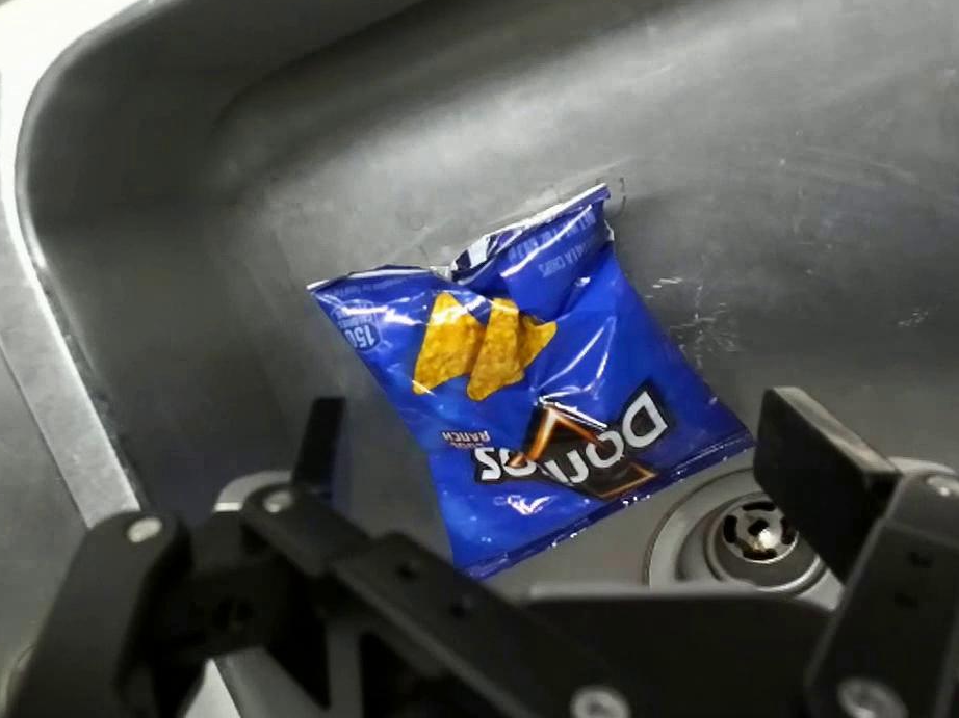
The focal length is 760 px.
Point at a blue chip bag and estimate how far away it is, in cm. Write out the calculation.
Location: (558, 407)
Endpoints: (469, 248), (609, 511)
Size in the image = sqrt((609 - 469)^2 + (511 - 248)^2) = 298 px
Physical size ≈ 11.7 cm
Distance from the camera = focal length * physical size / size in the image = 760 * 11.7 / 298 = 29.8 cm
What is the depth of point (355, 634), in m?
0.093
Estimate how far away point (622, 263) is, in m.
0.308
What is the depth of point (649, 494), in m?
0.306
